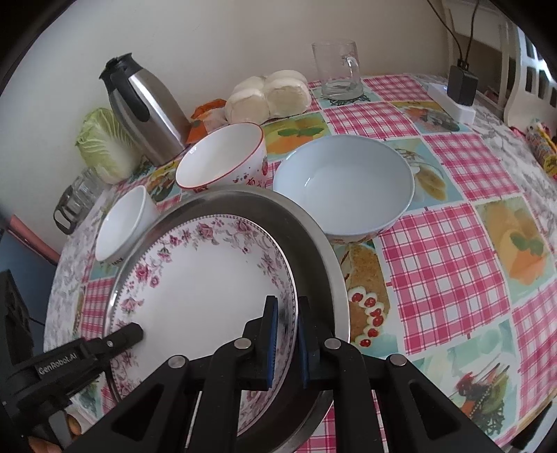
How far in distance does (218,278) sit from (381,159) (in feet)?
0.574

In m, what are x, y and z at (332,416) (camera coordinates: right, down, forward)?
(0.038, 0.129, 0.122)

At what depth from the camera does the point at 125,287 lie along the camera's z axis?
0.172 meters

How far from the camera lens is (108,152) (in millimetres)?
336

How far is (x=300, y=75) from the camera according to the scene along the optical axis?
29.8 centimetres

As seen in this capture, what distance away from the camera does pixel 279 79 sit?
0.903ft

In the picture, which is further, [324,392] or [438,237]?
[438,237]

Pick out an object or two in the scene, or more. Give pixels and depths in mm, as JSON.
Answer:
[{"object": "floral plate", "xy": [208, 278], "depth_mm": 168}]

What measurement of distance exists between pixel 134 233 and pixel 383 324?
0.261 m

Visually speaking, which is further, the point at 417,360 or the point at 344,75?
the point at 344,75

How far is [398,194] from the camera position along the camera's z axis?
0.493 feet

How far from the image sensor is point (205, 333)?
14.8cm

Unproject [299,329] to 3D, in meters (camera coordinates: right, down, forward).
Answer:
(0.008, 0.038, 0.092)

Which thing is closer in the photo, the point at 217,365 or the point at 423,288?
the point at 217,365

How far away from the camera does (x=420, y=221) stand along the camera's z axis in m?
0.175

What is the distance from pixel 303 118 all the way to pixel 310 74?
243 mm

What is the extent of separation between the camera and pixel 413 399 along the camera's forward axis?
0.142ft

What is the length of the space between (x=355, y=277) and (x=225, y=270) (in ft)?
0.350
